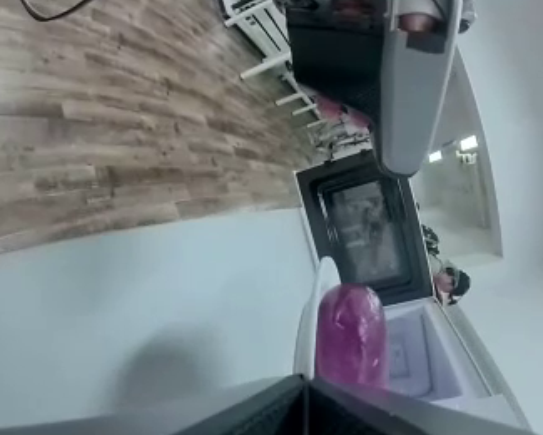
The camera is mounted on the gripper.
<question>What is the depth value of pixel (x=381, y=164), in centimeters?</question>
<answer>14.3 cm.</answer>
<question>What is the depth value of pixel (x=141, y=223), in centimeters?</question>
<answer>108.9 cm.</answer>
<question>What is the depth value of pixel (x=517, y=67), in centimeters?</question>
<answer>165.2 cm.</answer>
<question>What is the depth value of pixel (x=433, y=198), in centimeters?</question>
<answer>409.6 cm.</answer>
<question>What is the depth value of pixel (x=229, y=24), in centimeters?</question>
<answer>256.5 cm.</answer>
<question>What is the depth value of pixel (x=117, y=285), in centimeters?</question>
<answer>15.6 cm.</answer>
